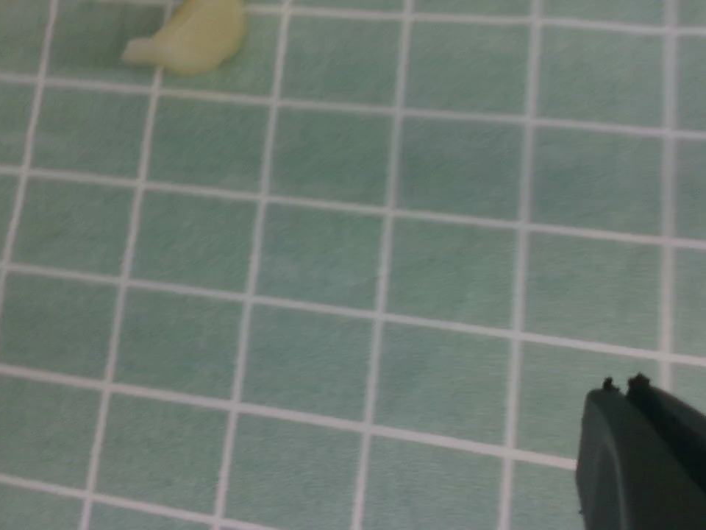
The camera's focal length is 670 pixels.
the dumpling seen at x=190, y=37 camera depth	10 inches.
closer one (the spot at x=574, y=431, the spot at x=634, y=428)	The spot at x=634, y=428.
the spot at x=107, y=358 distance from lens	10 inches.
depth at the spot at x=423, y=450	10 inches.
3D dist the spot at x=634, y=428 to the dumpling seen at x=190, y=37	9 inches.
